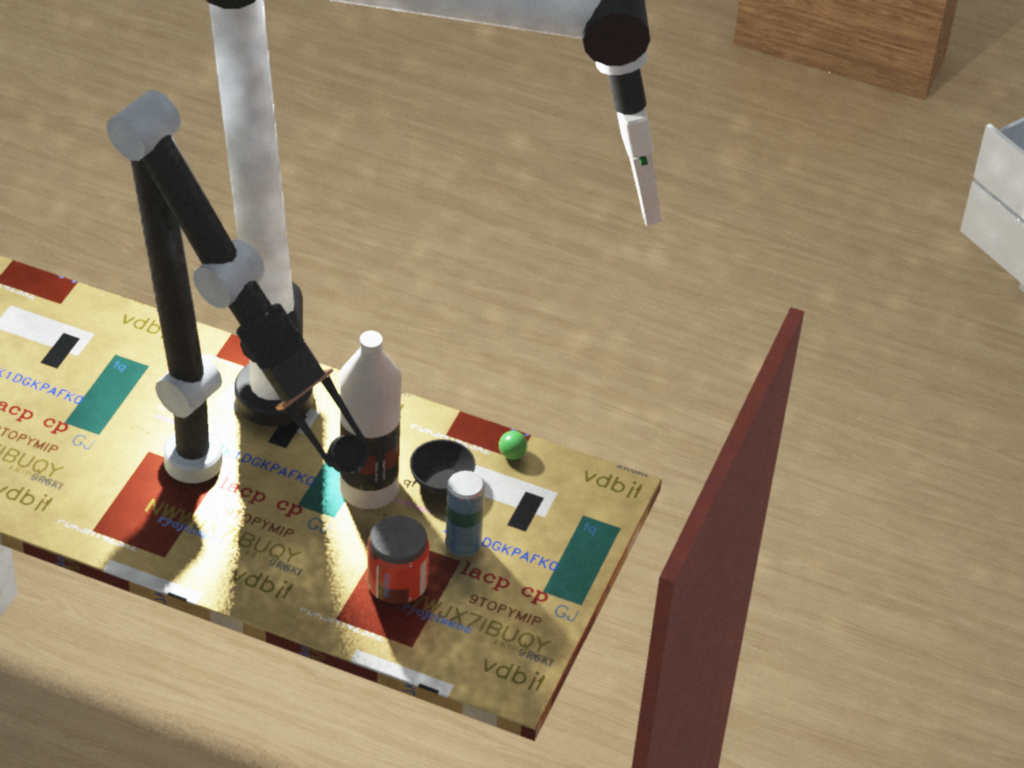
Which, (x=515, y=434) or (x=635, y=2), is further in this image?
(x=515, y=434)

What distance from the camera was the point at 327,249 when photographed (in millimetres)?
5389

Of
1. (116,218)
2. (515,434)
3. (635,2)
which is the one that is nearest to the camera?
(635,2)

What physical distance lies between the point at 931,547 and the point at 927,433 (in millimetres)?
303

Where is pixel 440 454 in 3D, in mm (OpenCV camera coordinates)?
(-107, 105, 3756)

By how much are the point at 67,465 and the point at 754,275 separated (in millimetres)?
2075

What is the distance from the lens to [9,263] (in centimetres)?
401.4

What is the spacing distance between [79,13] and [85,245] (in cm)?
79.2

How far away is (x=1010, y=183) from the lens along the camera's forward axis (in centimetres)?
489.8

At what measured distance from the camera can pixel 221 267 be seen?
3370 mm

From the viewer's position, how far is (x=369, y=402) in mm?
3532

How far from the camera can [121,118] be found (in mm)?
3266

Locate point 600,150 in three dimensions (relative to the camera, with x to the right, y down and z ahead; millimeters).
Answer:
(198, -524, 5655)

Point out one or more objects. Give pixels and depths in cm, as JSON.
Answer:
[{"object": "cap", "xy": [348, 453], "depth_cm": 348.0}, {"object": "jar", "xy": [397, 559], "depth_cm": 350.5}]

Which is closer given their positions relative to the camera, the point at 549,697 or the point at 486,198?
the point at 549,697

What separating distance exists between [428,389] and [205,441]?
146.2 cm

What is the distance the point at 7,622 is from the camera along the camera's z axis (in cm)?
465.8

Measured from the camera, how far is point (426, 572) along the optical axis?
3.56m
